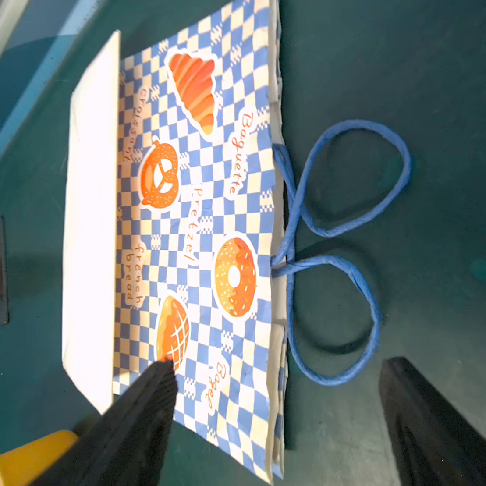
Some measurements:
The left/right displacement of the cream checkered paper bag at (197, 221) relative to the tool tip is 5.6 cm left.
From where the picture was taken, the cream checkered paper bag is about 21.6 cm away.
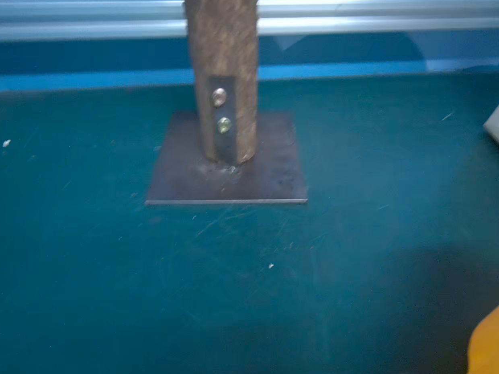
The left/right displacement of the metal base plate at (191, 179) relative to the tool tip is 6.8 cm left.
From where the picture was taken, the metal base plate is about 24.3 cm away.
